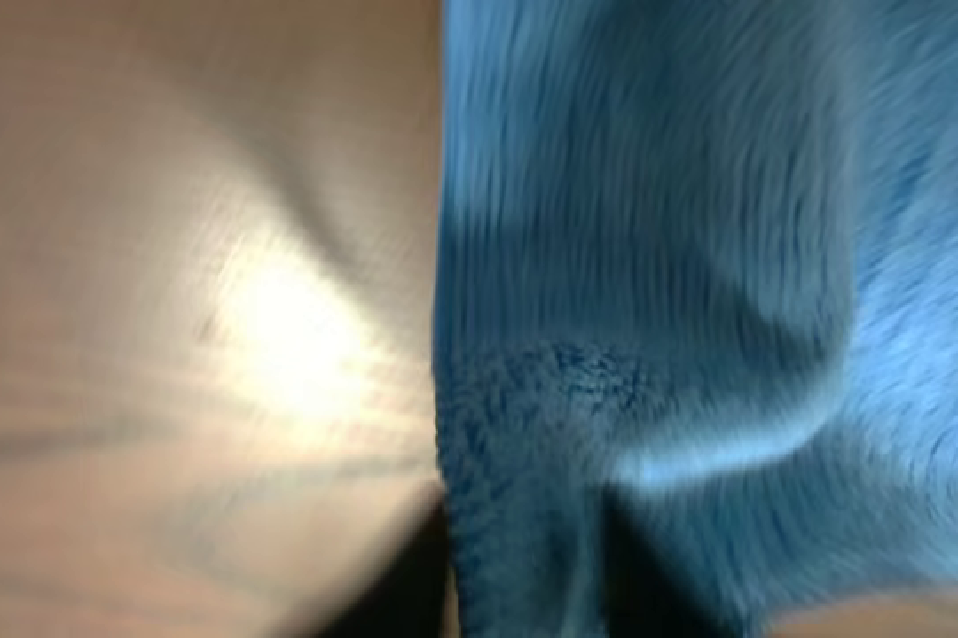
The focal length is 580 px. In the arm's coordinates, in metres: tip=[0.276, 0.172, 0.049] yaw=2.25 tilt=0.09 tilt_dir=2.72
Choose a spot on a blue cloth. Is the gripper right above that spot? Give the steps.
Blue cloth: pixel (765, 318)
Spot straight below the gripper: (507, 371)
Gap right in the picture ≈ 0.064 m
Gap up in the picture ≈ 0.015 m
Picture right, in the arm's axes = (cos(yaw), sin(yaw)) = (cos(2.25), sin(2.25)) = (-0.628, 0.778)
Picture up, in the arm's axes = (-sin(yaw), cos(yaw)) = (-0.778, -0.628)
Move = gap right · picture right + gap up · picture up = 0.064 · (-0.628, 0.778) + 0.015 · (-0.778, -0.628) = (-0.052, 0.040) m
Goal = tip + move = (0.276, 0.172) + (-0.052, 0.040) = (0.224, 0.212) m
Distance to move = √((-0.052)² + 0.040²) = 0.066 m
Lined up (within 0.02 m)? 0.066 ≥ 0.02, so no
